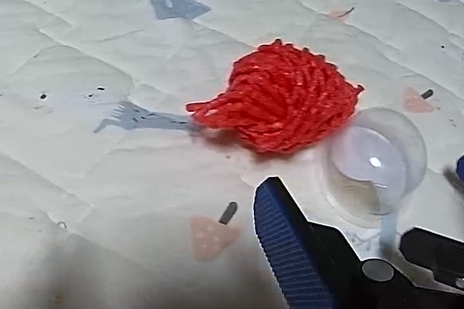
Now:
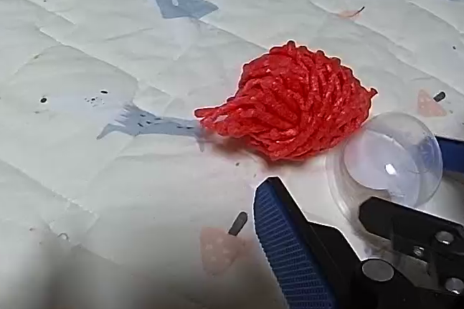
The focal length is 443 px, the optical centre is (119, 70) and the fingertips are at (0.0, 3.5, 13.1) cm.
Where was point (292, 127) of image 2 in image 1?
[278, 120]
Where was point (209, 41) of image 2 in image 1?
[200, 41]
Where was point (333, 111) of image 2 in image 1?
[318, 105]
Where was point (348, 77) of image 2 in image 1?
[333, 73]
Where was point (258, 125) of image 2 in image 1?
[246, 118]
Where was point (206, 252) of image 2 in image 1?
[197, 240]
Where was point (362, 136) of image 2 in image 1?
[348, 131]
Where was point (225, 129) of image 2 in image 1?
[214, 122]
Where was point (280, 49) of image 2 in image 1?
[267, 47]
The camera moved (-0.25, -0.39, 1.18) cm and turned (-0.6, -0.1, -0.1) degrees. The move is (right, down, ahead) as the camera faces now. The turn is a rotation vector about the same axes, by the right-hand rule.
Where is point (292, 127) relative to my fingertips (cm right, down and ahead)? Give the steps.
Match in image 1: (278, 120)
Lens distortion: too large to triangulate
Depth by eye: about 18.3 cm
Right of the camera: about 7.6 cm
Down from the camera: about 2.5 cm
Offset = (right, down, depth) - fingertips = (7.6, 2.5, 18.3) - (0.0, 3.5, 13.1) = (7.6, -1.0, 5.2) cm
Between the fingers? no
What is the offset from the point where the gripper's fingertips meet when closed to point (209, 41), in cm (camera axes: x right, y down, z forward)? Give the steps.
Match in image 1: (200, 41)
Lens distortion: small
With the camera's turn undone = (200, 41) rotated by (0.6, 0.1, 0.1) degrees = (201, 36)
Disparity in x = 201 - 209 = -8 px, too small to triangulate
Depth by eye: about 26.4 cm
Right of the camera = (x - centre x) * depth / focal length = (209 - 119) * 26.4 / 443 = 5.4 cm
Down from the camera = (y - centre y) * depth / focal length = (41 - 70) * 26.4 / 443 = -1.7 cm
Offset = (right, down, depth) - fingertips = (5.4, -1.7, 26.4) - (0.0, 3.5, 13.1) = (5.4, -5.2, 13.3) cm
Between the fingers? no
